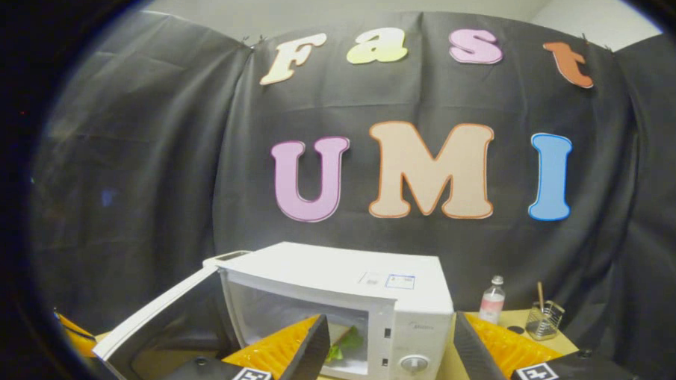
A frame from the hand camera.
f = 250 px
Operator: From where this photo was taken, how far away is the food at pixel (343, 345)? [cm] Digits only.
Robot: 40.1
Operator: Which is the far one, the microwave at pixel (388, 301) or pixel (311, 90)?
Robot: pixel (311, 90)
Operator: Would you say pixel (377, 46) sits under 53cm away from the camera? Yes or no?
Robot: No
